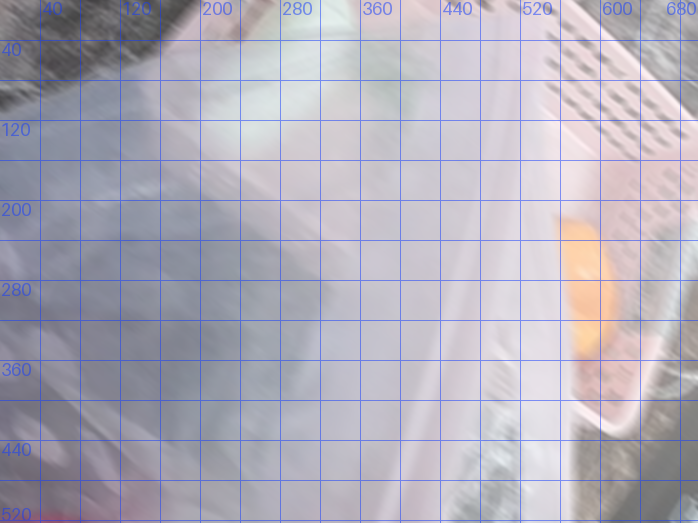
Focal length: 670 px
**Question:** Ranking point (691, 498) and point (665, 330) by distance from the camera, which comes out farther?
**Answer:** point (691, 498)

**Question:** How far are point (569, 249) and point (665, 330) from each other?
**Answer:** 71 mm

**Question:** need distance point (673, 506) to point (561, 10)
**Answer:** 356 mm

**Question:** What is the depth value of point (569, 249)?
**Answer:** 361 mm

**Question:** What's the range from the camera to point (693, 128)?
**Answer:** 387 mm

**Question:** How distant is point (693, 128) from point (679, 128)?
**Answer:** 10 mm

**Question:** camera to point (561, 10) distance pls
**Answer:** 364 mm

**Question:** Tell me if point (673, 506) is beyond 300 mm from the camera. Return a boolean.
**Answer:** true

